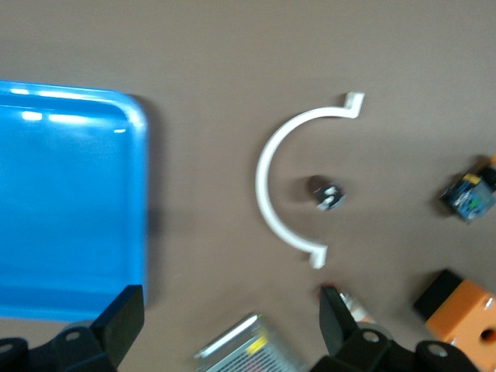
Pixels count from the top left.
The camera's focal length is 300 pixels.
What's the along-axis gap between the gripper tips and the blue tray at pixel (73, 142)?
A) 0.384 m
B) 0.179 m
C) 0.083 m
B

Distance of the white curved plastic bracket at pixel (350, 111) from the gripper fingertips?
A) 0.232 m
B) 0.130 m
A

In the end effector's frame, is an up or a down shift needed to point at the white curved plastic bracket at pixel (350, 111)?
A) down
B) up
B

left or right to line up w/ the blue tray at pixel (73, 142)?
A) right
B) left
B

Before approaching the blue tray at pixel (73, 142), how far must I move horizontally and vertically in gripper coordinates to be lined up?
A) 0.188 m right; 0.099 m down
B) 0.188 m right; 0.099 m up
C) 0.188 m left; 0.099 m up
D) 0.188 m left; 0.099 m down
C

